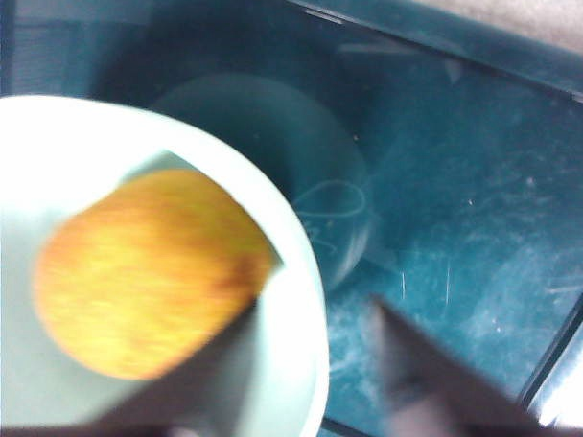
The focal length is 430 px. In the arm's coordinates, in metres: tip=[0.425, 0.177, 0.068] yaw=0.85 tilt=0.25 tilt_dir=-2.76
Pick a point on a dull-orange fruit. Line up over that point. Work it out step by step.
Dull-orange fruit: pixel (144, 276)
Going straight down, the gripper lands at: (318, 309)
Error right in the image ≈ -0.037 m
Error up in the image ≈ 0.017 m
Image right, in the arm's axes = (cos(yaw), sin(yaw)) = (cos(0.85), sin(0.85)) = (0.660, 0.751)
Image up, in the arm's axes = (-sin(yaw), cos(yaw)) = (-0.751, 0.660)
Move = error right * image right + error up * image up = -0.037 * (0.660, 0.751) + 0.017 * (-0.751, 0.660) = (-0.037, -0.017) m
Target = tip + move = (0.425, 0.177) + (-0.037, -0.017) = (0.388, 0.160) m
Distance to move = sqrt((-0.037)^2 + (-0.017)^2) = 0.041 m
Lined up already (within 0.02 m)? 0.041 >= 0.02, so no
